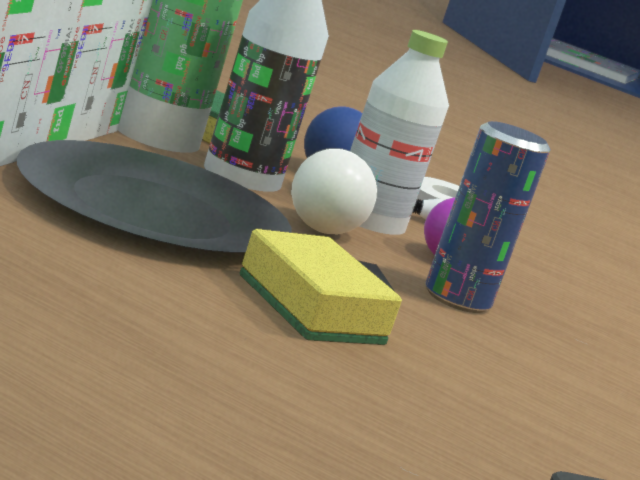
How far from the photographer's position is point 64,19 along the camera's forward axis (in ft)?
3.371

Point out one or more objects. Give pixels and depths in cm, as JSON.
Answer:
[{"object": "bottle", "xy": [402, 130], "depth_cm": 113.2}, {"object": "can", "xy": [487, 216], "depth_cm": 100.9}]

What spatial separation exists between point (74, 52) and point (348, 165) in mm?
224

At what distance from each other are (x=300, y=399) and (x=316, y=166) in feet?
1.046

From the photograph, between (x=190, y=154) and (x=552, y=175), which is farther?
(x=552, y=175)

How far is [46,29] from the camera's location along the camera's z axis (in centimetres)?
100.6

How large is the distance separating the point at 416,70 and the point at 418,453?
0.435 m

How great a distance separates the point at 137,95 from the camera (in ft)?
3.897

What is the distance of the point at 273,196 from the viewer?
116.3cm

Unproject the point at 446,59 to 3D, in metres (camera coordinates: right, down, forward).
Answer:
(0.192, -0.274, 2.139)

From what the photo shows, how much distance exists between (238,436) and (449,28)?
1836 mm

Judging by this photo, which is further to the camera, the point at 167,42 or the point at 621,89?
the point at 621,89

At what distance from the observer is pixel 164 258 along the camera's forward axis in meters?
0.946

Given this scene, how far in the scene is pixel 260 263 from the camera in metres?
0.937

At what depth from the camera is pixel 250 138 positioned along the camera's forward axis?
114.9 cm

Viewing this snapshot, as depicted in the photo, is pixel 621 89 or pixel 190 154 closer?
pixel 190 154

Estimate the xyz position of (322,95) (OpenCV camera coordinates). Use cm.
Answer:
(0.3, -16.5, 160.7)

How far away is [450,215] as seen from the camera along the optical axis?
1.033 metres
